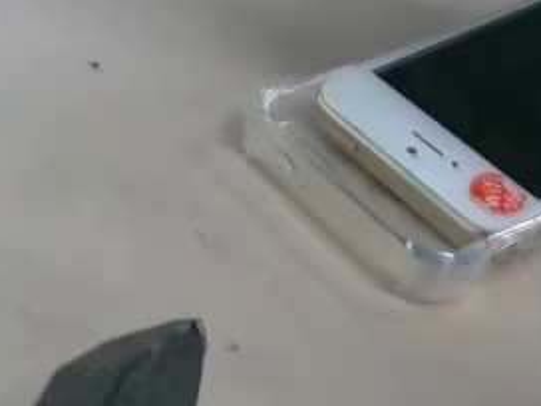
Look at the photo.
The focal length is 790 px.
A string stretched from the round red sticker at 494,192 to the surface at 265,28 would measure 8.1 cm.
Measured from the camera, the round red sticker at 494,192 is 14.2 cm away.
The camera is separated from the surface at 516,243 by 14.0 cm.
